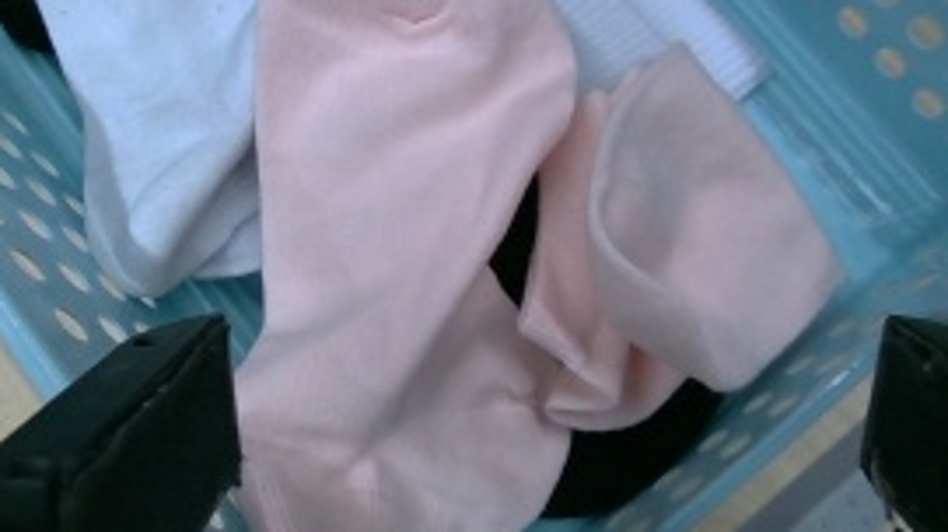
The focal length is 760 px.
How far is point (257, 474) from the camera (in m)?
0.15
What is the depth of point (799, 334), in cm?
21.3
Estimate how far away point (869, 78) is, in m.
0.21
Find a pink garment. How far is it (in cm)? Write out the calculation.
Position in the image: (641, 180)
Edge pixels: (573, 118), (721, 389)
Size in the image = sqrt((721 - 573)**2 + (389 - 118)**2) = 309 px
True size ~ 7.2 cm
Distance = focal length * true size / size in the image = 760 * 7.2 / 309 = 17.7 cm
